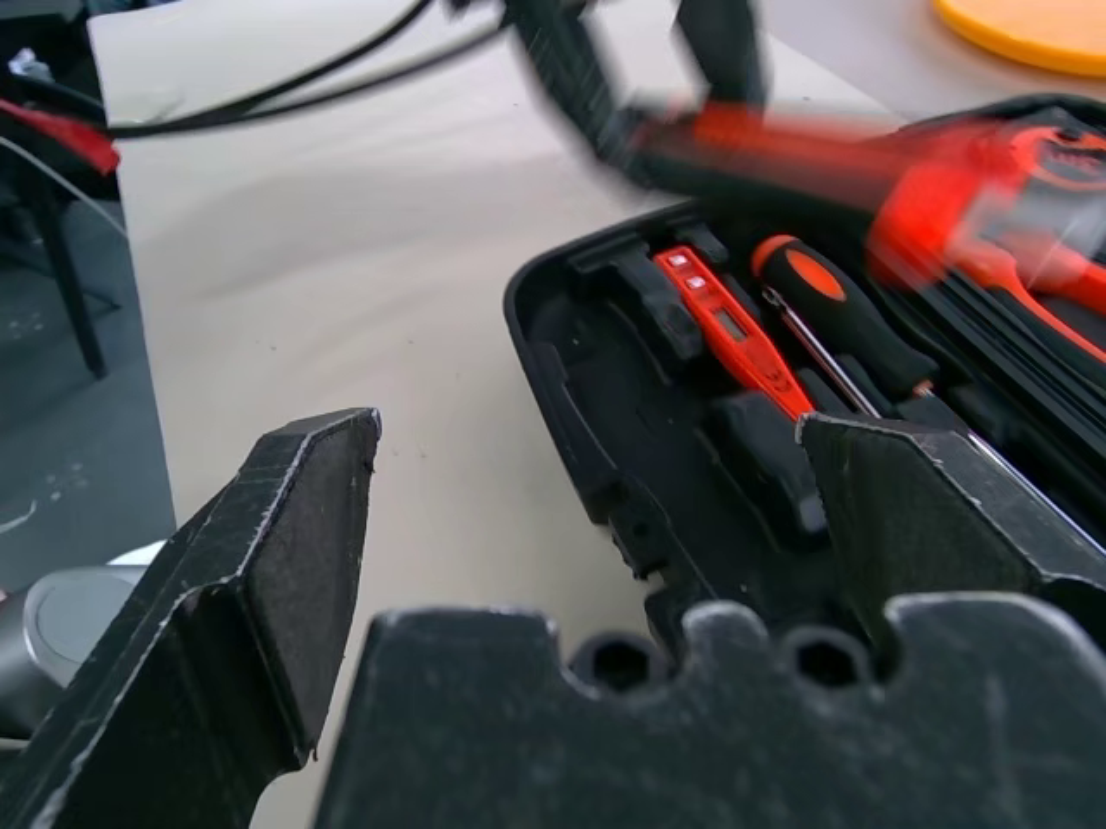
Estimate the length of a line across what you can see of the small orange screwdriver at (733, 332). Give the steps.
True size ≈ 1.9 cm
Edge pixels: (710, 350), (752, 319)
Size in pixels = √((752 - 710)² + (350 - 319)²) = 52 px
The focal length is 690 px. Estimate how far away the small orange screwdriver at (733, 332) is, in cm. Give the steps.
Distance from the camera = focal length · true size / size in pixels = 690 · 1.9 / 52 = 25.2 cm
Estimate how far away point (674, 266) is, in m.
0.266
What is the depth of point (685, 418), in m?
0.242
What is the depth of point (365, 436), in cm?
9.7
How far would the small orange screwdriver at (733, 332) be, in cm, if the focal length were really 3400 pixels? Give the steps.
Distance from the camera = focal length · true size / size in pixels = 3400 · 1.9 / 52 = 124.2 cm
